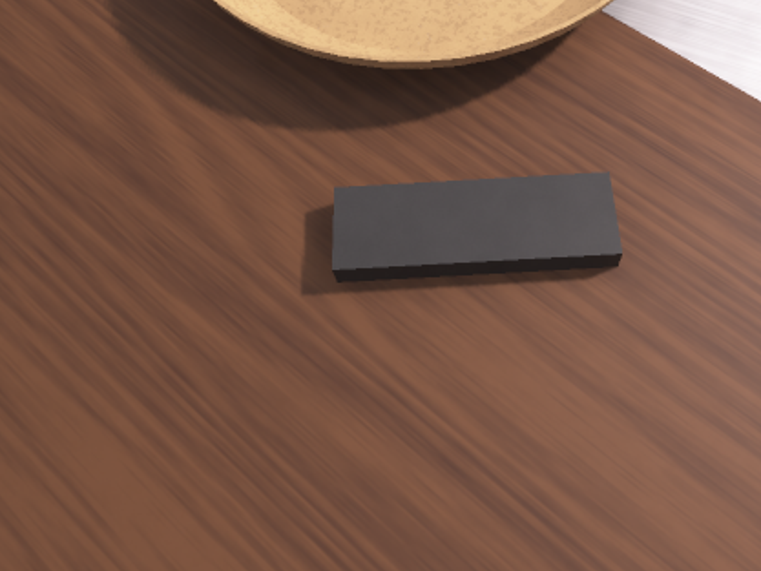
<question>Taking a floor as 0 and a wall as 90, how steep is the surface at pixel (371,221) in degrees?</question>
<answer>0 deg.</answer>
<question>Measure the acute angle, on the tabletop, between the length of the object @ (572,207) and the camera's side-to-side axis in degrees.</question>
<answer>0 deg.</answer>
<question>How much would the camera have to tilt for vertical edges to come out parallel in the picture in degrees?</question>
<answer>64 deg.</answer>
